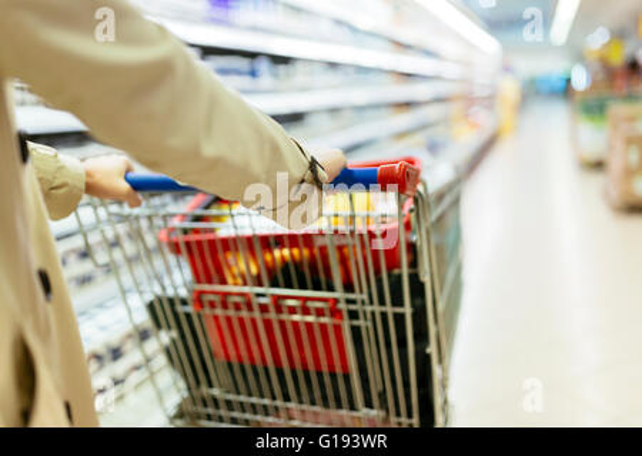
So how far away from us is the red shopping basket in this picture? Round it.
Its depth is about 4 feet.
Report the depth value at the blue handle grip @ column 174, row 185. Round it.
It's 4 feet away.
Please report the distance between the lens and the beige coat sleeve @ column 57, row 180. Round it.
The depth is 4 feet.
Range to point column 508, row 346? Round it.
6 feet.
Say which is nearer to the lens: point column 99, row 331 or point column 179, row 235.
That would be point column 179, row 235.
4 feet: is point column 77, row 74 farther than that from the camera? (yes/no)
No.
